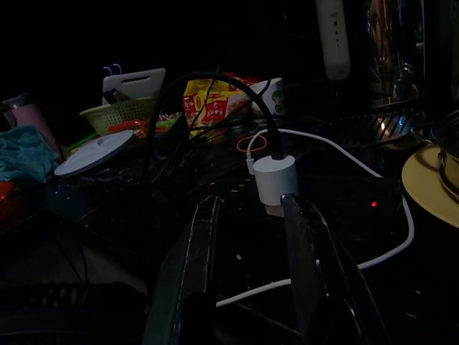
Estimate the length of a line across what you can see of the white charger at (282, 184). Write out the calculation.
Physical span ≈ 3.0 cm
Edges: (258, 188), (297, 183)
Span in pixels = √((297 - 258)² + (188 - 183)²) = 39 px
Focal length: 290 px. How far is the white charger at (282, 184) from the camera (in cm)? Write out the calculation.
Distance = focal length × physical span / span in pixels = 290 × 3.0 / 39 = 22.3 cm
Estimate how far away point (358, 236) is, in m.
0.196
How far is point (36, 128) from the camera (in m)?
0.714
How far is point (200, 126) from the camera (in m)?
0.618
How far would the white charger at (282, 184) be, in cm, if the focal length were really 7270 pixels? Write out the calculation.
Distance = focal length × physical span / span in pixels = 7270 × 3.0 / 39 = 559.2 cm
